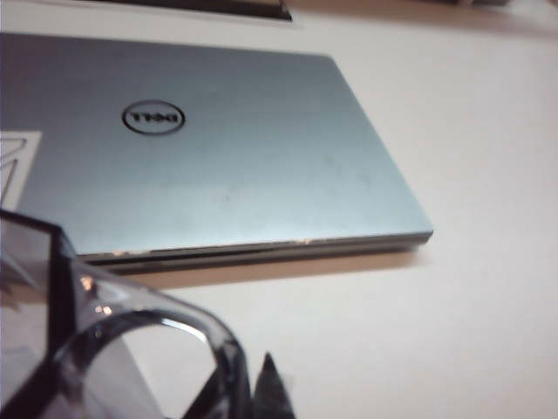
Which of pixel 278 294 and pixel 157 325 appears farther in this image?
pixel 278 294

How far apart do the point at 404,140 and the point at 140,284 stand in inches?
9.45

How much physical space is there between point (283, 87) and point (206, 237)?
169 mm

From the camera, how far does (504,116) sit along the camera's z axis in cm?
39.5

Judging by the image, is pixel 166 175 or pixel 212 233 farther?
pixel 166 175

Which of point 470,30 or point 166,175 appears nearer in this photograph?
point 166,175

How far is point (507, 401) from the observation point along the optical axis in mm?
187

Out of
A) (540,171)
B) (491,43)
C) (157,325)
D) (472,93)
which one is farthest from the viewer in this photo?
(491,43)

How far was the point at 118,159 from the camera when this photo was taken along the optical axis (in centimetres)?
23.1

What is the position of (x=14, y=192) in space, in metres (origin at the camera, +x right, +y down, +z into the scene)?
(-0.138, -0.009, 0.202)

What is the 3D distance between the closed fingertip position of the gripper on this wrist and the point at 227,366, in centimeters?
8.8

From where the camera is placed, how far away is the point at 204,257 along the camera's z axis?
0.20 m

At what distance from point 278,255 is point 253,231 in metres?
0.02

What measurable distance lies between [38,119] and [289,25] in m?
0.32

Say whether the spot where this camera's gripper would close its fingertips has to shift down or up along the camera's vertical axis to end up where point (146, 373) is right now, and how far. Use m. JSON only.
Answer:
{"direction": "down", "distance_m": 0.031}

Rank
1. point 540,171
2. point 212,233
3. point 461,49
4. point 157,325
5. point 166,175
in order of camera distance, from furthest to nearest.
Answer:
point 461,49 > point 540,171 > point 166,175 > point 212,233 > point 157,325

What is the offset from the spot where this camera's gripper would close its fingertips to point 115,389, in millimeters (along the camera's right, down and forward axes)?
(-60, 34, 66)

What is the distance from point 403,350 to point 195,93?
22.2 cm

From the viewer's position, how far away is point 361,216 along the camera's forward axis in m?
0.23

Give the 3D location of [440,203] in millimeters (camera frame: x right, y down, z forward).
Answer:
(110, -5, 283)

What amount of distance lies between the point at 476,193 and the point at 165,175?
224 mm

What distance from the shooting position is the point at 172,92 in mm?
289

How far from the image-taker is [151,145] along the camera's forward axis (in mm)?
244

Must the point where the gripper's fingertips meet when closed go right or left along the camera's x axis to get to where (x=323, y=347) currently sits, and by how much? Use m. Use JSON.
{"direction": "right", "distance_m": 0.027}

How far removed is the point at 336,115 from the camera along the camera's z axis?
306 mm

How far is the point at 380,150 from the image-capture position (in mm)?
282

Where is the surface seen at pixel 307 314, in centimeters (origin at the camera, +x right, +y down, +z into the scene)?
(1.1, 5.3, 20.2)
